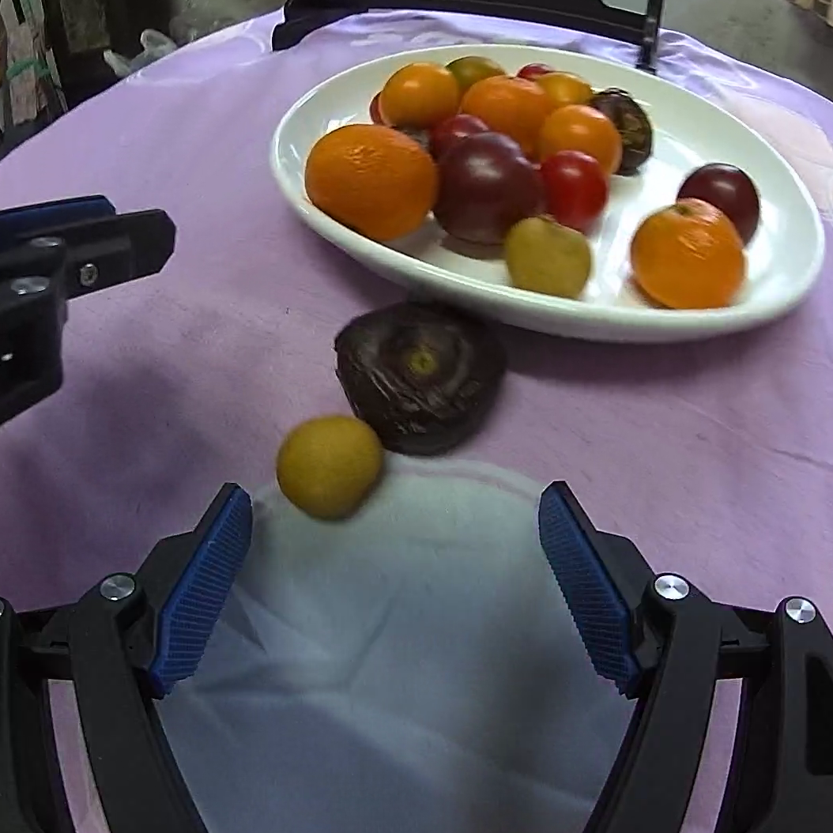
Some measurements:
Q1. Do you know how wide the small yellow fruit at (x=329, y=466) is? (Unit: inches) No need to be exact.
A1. The breadth of the small yellow fruit at (x=329, y=466) is about 1 in.

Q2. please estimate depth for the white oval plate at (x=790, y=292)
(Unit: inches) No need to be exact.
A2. In camera coordinates, the white oval plate at (x=790, y=292) has a depth of 5 in.

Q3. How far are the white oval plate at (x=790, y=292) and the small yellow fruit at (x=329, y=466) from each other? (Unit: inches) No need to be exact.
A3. The actual distance between the white oval plate at (x=790, y=292) and the small yellow fruit at (x=329, y=466) is close to 6 in.

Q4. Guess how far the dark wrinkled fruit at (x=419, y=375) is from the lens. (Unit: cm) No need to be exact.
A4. Looking through the camera, the dark wrinkled fruit at (x=419, y=375) is about 13 cm away.

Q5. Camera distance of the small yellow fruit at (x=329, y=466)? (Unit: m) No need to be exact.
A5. Measured from the camera, the small yellow fruit at (x=329, y=466) is 0.11 m away.

